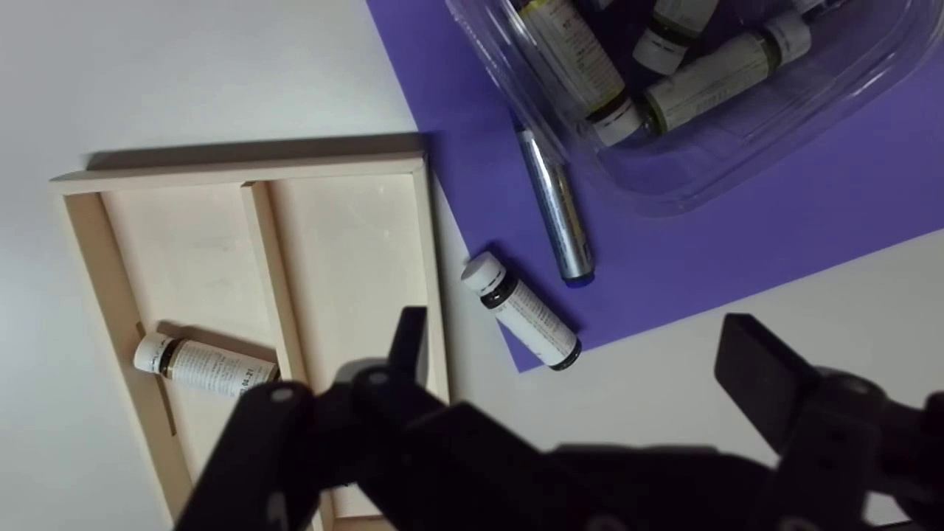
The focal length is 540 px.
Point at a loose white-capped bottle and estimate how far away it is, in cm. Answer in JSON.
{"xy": [531, 321], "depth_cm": 29.1}
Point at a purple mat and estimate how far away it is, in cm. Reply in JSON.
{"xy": [738, 257], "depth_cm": 30.7}
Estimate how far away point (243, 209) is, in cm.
28.5
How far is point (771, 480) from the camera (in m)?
0.078
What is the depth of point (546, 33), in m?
0.238
